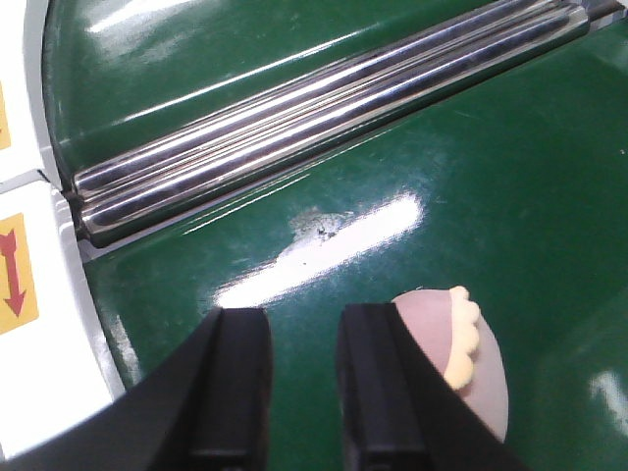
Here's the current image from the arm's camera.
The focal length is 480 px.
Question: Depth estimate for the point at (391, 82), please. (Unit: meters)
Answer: 0.422 meters

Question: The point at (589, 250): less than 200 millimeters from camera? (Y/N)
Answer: N

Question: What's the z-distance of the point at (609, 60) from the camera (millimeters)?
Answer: 404 millimeters

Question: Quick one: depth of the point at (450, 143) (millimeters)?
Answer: 376 millimeters

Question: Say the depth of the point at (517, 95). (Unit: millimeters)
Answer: 395 millimeters

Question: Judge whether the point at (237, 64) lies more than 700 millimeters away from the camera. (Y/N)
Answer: N

